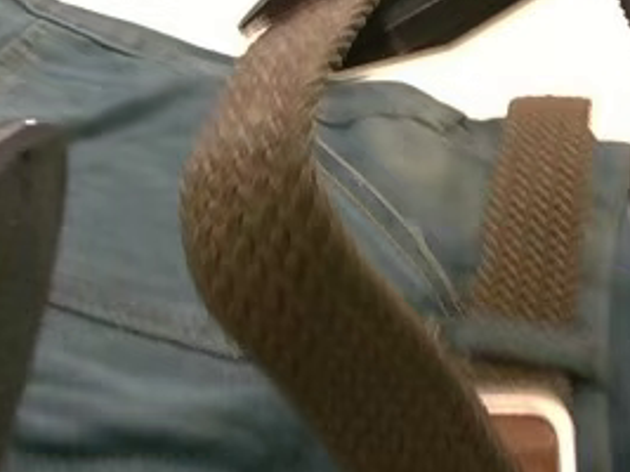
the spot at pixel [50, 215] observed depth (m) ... 0.094
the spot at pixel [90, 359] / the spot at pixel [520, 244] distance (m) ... 0.144
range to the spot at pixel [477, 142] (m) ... 0.382
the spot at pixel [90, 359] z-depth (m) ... 0.274
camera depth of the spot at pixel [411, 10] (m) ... 0.201
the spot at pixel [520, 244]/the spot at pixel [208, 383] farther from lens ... spot at pixel [520, 244]
